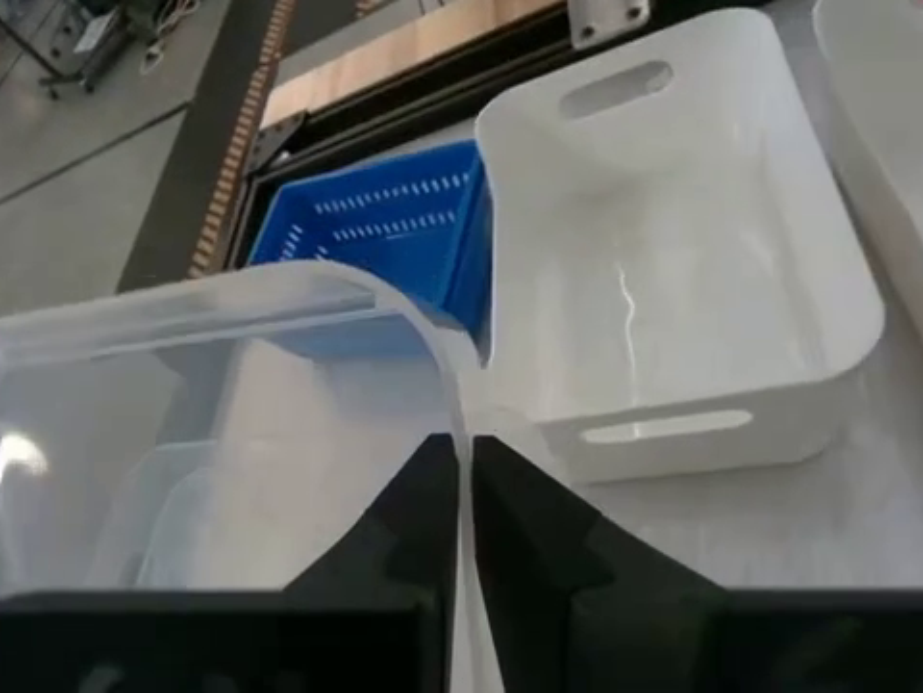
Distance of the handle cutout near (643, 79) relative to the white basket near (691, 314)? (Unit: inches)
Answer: 4.9 in
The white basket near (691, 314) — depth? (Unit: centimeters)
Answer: 30.0 cm
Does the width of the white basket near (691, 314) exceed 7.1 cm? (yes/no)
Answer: yes
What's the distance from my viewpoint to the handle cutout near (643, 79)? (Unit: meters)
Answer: 0.321 m
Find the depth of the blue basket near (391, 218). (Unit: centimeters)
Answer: 42.3 cm
